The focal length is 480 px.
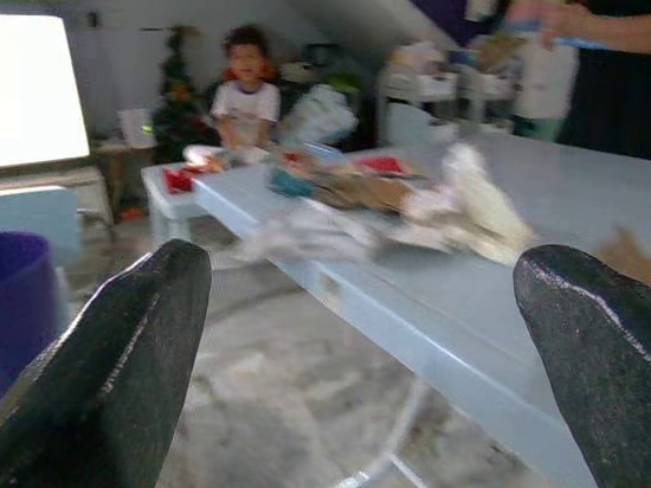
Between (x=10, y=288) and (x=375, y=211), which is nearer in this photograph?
(x=375, y=211)

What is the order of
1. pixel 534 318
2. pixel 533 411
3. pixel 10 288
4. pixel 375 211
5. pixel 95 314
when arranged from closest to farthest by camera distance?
pixel 95 314, pixel 534 318, pixel 533 411, pixel 375 211, pixel 10 288

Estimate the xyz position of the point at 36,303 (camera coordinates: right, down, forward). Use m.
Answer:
(-0.518, 0.106, 0.860)

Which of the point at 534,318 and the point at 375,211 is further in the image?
the point at 375,211

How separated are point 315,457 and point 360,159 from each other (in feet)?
2.390

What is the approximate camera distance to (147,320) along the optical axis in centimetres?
6.7

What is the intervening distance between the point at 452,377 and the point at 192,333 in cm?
29.3

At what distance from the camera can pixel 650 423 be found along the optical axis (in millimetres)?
65

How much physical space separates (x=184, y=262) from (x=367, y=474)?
40.41 inches

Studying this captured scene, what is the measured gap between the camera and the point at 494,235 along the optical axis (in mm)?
495

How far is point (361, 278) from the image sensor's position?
17.51 inches

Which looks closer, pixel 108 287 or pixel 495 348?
pixel 108 287

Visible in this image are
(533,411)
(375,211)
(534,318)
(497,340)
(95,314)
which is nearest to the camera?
(95,314)

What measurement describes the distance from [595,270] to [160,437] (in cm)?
7.7

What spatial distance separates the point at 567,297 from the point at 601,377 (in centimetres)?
1.4

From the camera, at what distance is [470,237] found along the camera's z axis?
48.8cm

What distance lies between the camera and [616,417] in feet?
0.234

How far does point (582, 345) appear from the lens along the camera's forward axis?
3.10 inches

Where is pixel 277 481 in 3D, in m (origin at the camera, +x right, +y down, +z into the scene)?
(-0.109, 0.531, 1.099)

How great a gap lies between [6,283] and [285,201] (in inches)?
21.09

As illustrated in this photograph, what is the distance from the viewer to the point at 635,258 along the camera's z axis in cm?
48.0

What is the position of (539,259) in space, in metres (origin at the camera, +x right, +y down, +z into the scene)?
(0.042, 0.003, 0.096)

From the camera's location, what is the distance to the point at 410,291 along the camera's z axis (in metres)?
0.421
